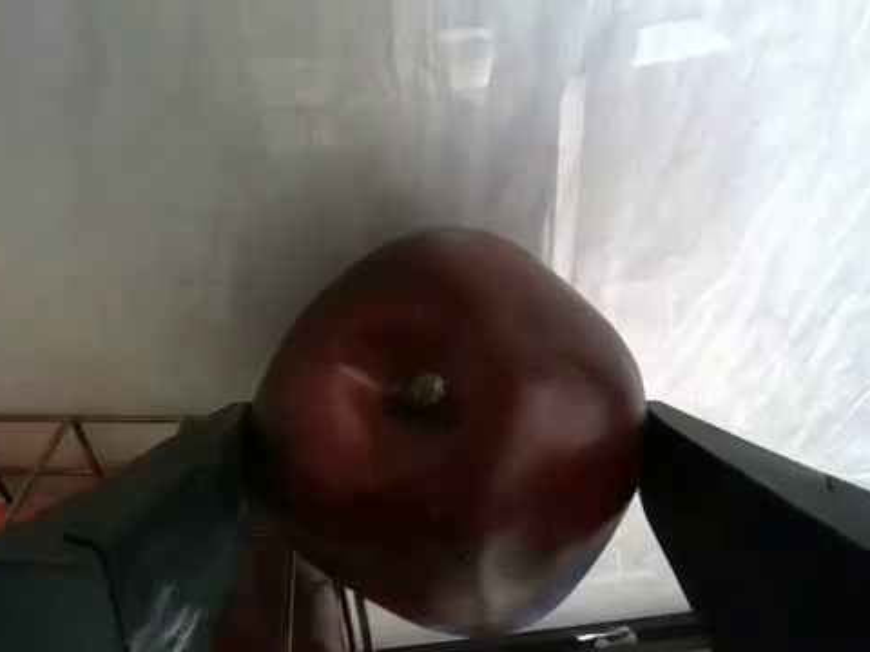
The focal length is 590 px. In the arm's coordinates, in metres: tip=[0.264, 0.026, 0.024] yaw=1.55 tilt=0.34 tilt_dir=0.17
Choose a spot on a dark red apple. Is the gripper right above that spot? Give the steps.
Dark red apple: at (435, 345)
Where the gripper would land: (447, 433)
Offset right in the image ≈ -0.005 m
Offset up in the image ≈ 0.028 m
Image right, in the arm's axes = (cos(yaw), sin(yaw)) = (cos(1.55), sin(1.55)) = (0.021, 1.000)
Image up, in the arm's axes = (-sin(yaw), cos(yaw)) = (-1.000, 0.021)
Move = offset right × image right + offset up × image up = -0.005 × (0.021, 1.000) + 0.028 × (-1.000, 0.021) = (-0.028, -0.004) m
New position = tip + move = (0.264, 0.026) + (-0.028, -0.004) = (0.236, 0.022) m
Length of the move = √((-0.028)² + (-0.004)²) = 0.028 m
Lined up (within 0.02 m)? 0.028 ≥ 0.02, so no
